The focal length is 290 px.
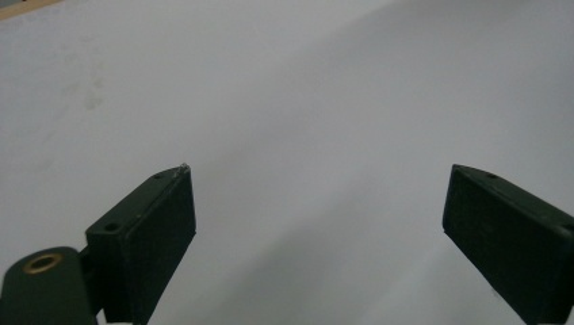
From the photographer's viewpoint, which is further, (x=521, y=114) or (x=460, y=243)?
(x=521, y=114)

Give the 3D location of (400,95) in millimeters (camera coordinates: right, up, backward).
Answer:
(77, 46, -201)

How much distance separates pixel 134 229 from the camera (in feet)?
0.21

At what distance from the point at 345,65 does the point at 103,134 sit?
17.8cm

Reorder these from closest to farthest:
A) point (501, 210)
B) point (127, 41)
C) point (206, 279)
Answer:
point (501, 210) < point (206, 279) < point (127, 41)

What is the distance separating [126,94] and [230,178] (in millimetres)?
115

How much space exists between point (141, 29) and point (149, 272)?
0.874 feet

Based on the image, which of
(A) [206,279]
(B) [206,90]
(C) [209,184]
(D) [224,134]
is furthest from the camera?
(B) [206,90]

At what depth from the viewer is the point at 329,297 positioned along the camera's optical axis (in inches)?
5.18

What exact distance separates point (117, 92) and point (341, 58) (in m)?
0.17

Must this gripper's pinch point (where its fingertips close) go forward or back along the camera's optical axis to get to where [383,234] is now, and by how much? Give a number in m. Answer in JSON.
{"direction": "forward", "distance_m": 0.033}

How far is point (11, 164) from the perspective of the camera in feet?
0.61

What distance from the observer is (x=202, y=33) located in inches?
10.17

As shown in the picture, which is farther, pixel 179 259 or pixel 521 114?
pixel 521 114

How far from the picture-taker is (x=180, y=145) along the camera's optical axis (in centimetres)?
18.6

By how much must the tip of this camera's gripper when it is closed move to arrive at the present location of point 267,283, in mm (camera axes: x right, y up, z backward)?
(-19, -49, -23)

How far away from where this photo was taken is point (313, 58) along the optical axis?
0.23 meters

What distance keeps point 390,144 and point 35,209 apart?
0.21 m

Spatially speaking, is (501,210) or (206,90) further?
(206,90)

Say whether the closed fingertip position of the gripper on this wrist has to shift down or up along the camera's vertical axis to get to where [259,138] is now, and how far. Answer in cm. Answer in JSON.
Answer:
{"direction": "up", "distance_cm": 2.2}

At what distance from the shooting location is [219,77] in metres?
0.22

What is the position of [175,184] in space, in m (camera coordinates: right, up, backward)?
(-0.032, -0.006, -0.084)

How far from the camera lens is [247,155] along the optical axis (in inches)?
7.06

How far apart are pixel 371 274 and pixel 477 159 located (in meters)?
0.09

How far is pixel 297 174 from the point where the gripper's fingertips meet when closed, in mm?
56

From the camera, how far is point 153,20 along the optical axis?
274 mm

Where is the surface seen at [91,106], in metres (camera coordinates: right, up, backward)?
(-0.142, 0.041, -0.212)
